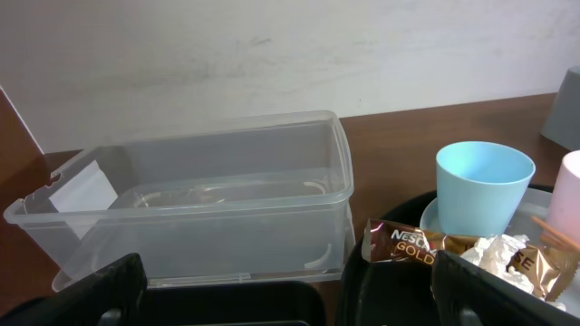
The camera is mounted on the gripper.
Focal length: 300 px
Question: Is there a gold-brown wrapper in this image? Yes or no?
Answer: Yes.

